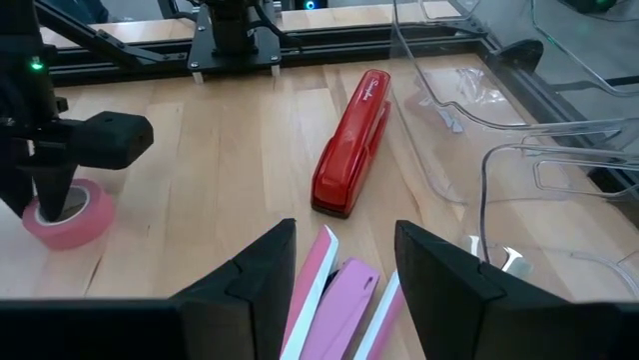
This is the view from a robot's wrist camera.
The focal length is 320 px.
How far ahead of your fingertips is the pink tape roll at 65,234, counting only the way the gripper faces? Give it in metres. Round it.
0.13 meters
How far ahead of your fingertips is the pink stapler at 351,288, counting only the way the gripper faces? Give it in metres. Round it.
0.09 meters
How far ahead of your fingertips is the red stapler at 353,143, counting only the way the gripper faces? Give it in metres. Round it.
0.19 meters
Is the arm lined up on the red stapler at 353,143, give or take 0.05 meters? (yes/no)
Yes
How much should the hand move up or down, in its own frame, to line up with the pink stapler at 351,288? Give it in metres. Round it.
Down: 0.10 meters
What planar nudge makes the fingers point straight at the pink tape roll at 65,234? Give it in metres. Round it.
Left: 0.22 meters; down: 0.08 meters
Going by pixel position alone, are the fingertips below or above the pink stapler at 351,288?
Above
